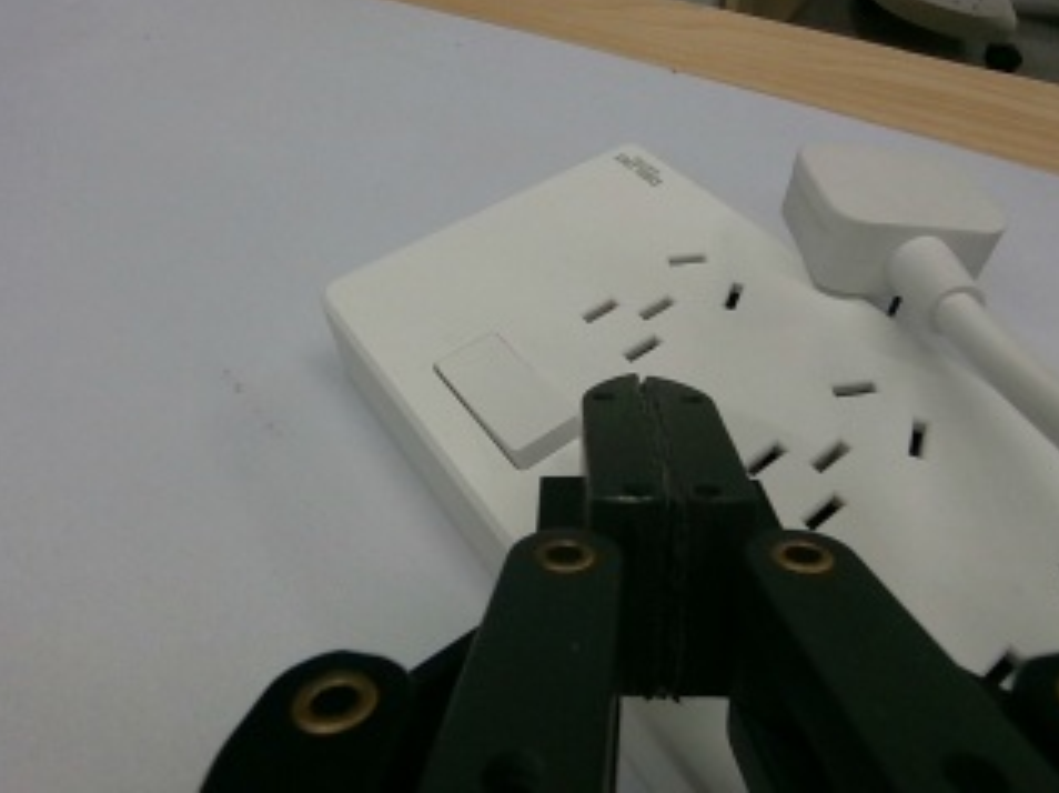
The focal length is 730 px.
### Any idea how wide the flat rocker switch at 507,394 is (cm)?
1.3 centimetres

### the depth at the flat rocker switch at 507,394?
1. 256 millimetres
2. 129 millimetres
2.

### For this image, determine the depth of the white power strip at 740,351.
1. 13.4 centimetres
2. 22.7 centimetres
1.

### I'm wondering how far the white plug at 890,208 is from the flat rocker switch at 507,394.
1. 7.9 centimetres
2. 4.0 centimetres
1.

